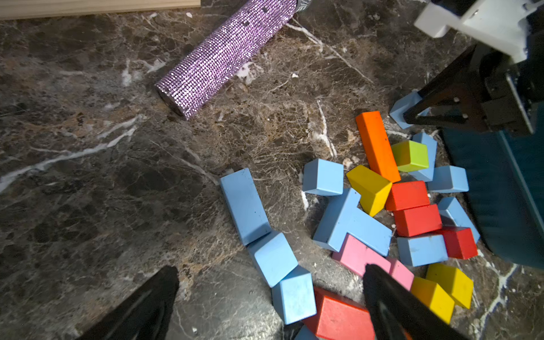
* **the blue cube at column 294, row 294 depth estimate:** 0.155 m.
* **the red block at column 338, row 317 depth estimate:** 0.161 m.
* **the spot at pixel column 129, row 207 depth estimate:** 0.159 m.
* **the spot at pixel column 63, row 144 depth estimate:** 0.154 m.
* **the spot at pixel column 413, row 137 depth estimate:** 0.270 m.
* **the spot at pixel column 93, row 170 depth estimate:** 0.156 m.
